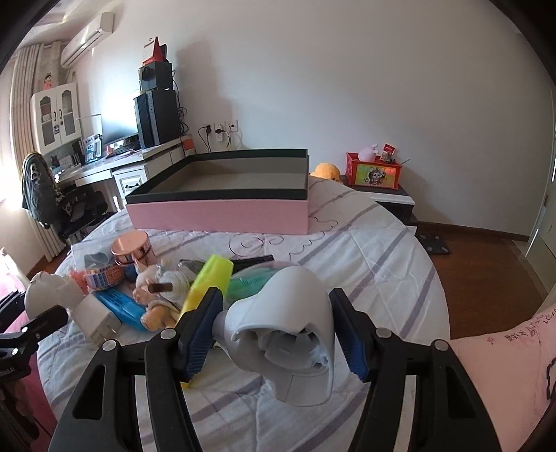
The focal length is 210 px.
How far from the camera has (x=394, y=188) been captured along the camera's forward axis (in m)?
1.166

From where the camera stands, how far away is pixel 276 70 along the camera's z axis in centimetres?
105.2

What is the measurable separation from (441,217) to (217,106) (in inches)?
76.91

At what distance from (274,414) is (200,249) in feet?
0.659

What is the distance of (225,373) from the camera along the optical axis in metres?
0.127

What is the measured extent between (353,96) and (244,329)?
1.462 m

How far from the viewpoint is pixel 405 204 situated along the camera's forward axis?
3.416 ft

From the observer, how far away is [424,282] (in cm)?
17.9

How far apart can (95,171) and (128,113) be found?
52.9 cm

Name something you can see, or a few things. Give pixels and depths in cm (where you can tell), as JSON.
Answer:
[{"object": "blue pen case", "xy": [122, 306], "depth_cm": 15.4}, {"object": "white charger", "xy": [96, 318]}]

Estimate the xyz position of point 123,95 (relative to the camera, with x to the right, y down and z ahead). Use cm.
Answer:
(-128.6, -122.4, 117.7)

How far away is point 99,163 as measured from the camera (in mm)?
1142

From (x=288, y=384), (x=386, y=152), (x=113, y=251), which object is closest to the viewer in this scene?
(x=288, y=384)

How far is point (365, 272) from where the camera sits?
0.201 meters

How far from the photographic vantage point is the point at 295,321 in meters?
0.072

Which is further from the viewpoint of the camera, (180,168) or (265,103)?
(265,103)

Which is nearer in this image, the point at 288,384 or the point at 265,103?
the point at 288,384

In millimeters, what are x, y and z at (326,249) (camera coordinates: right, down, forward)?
(58, 13, 235)
